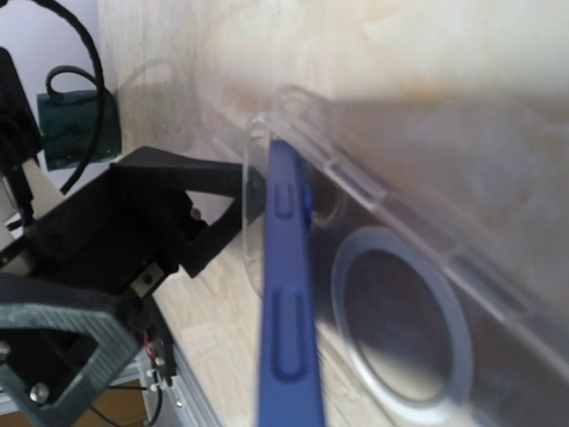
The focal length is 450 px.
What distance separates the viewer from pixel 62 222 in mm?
183

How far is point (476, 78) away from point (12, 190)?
18.0 cm

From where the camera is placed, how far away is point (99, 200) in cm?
20.0

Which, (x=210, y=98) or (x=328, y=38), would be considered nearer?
(x=328, y=38)

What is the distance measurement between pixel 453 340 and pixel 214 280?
17.9 centimetres

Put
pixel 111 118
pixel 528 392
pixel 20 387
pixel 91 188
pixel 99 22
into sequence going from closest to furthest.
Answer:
pixel 528 392, pixel 20 387, pixel 91 188, pixel 111 118, pixel 99 22

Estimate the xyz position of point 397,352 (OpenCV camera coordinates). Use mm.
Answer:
(33, 39, 121)

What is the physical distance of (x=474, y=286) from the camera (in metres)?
0.09

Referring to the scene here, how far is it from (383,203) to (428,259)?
0.02 metres

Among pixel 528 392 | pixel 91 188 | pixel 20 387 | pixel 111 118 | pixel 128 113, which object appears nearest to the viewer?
pixel 528 392

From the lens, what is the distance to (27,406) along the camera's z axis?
0.14 m

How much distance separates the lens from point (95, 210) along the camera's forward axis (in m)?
0.20

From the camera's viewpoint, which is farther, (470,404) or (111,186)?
(111,186)

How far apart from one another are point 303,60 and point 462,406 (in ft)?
0.35

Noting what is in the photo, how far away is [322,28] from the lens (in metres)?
0.12

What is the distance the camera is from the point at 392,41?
102mm

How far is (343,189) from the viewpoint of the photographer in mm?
130

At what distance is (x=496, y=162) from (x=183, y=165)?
0.13 metres

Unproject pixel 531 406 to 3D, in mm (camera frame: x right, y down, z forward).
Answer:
(53, 40, 83)

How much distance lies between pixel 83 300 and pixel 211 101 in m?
0.13

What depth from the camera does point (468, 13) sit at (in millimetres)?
82

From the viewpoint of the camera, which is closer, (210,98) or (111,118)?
(210,98)

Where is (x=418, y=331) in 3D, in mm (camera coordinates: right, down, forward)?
(36, 30, 112)
